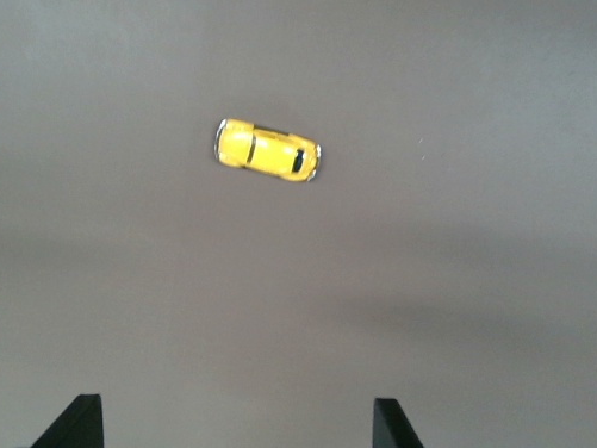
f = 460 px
width of the yellow car at (247, 145)? Answer in a sentence.

The estimated width of the yellow car at (247, 145) is 4.5 cm.

What's the physical length of the yellow car at (247, 145)? Answer in a sentence.

The true length of the yellow car at (247, 145), not its pixel size, is 11.3 cm.

